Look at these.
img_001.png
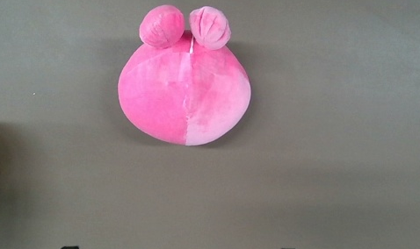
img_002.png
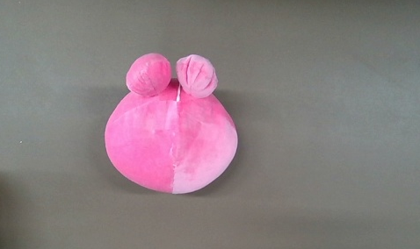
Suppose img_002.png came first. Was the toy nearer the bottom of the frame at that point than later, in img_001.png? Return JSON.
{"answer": "yes"}
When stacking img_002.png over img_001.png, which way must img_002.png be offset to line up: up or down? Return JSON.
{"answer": "up"}
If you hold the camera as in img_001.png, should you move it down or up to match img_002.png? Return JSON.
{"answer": "up"}
